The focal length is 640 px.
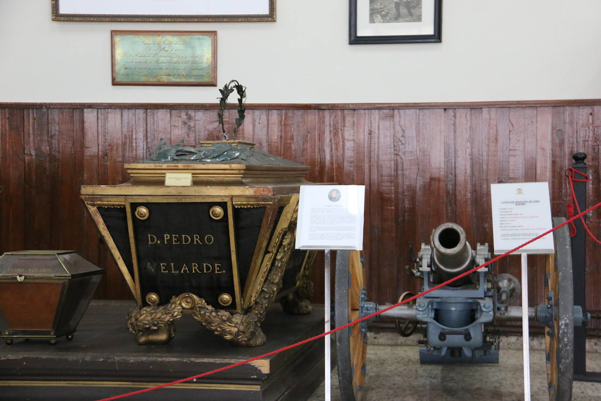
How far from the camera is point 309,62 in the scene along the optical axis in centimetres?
491

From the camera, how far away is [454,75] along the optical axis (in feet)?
15.6

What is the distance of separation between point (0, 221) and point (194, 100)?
5.90ft

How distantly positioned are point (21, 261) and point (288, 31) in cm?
259

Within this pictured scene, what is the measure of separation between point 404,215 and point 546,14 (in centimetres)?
178

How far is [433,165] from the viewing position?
4.79m

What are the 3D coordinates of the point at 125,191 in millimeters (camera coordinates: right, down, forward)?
(-913, -49, 3352)

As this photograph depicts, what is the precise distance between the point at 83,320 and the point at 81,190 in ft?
3.76

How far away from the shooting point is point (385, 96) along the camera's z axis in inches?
190

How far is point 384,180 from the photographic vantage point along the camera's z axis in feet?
15.9

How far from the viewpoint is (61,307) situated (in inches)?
137

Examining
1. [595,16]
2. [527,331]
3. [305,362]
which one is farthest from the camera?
[595,16]

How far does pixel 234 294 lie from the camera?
3395 millimetres

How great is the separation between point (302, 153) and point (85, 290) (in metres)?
1.98

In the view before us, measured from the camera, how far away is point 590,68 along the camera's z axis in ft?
15.2

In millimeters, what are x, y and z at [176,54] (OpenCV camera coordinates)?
(-961, -1123, 4965)

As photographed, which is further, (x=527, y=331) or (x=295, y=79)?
(x=295, y=79)

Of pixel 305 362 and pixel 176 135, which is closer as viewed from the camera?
pixel 305 362

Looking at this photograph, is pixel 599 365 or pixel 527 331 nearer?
pixel 527 331

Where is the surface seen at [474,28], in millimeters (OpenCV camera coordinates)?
(1283, -1270, 4746)

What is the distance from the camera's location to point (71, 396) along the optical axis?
3.30 m

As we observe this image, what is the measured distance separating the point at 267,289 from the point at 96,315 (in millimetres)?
1461

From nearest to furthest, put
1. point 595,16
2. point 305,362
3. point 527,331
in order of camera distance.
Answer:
point 527,331 < point 305,362 < point 595,16
